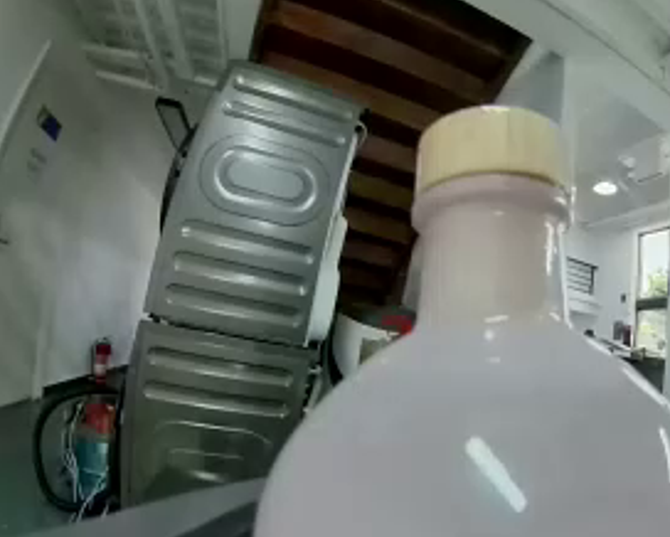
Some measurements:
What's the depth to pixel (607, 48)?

Depth: 1.22 m.

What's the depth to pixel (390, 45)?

Depth: 1.74 m.

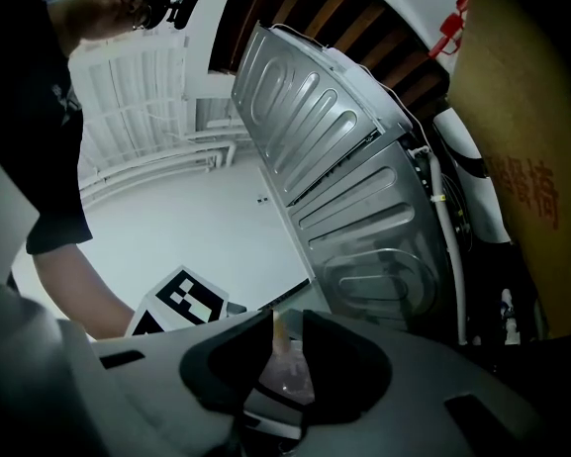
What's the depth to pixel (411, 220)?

Depth: 0.29 m.

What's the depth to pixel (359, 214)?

Depth: 0.39 m.

